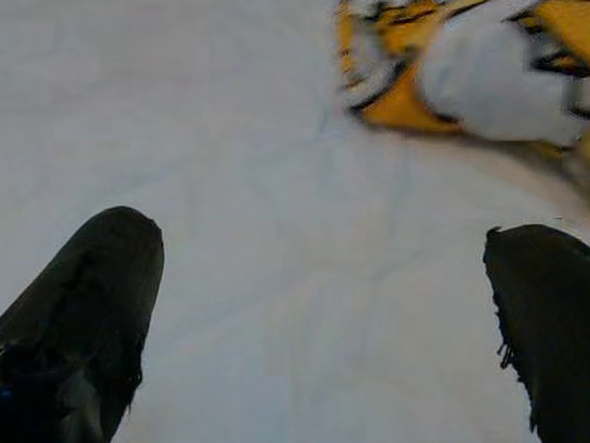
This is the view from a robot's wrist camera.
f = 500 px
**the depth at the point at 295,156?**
roughly 31.8 cm

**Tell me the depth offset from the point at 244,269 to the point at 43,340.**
roughly -20.0 cm

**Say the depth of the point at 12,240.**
roughly 28.2 cm

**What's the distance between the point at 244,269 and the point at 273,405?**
roughly 7.2 cm

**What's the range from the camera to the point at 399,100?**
roughly 31.3 cm

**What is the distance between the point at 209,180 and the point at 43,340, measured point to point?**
roughly 25.1 cm

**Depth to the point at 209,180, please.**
roughly 30.8 cm

